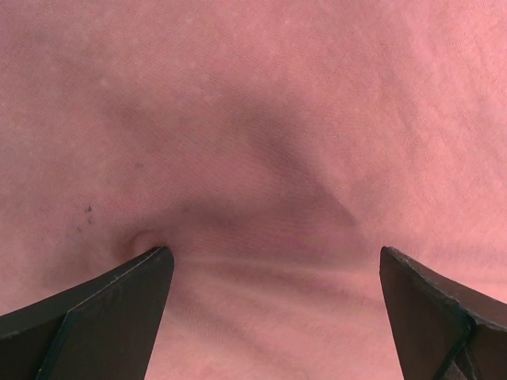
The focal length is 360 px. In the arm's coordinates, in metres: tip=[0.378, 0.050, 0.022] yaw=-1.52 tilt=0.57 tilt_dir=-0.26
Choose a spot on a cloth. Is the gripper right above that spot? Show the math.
Cloth: pixel (276, 125)
Going straight down, the gripper lands at: (269, 240)
Offset right in the image: about 0.004 m
Offset up in the image: about 0.051 m
Image right, in the arm's axes = (cos(yaw), sin(yaw)) = (cos(-1.52), sin(-1.52)) = (0.051, -0.999)
Image up, in the arm's axes = (-sin(yaw), cos(yaw)) = (0.999, 0.051)
Move = offset right * image right + offset up * image up = 0.004 * (0.051, -0.999) + 0.051 * (0.999, 0.051) = (0.051, -0.001) m
New position = tip + move = (0.378, 0.050) + (0.051, -0.001) = (0.429, 0.049) m
Distance to move = sqrt(0.051^2 + (-0.001)^2) = 0.051 m
Lined up (within 0.02 m)? 0.051 >= 0.02, so no
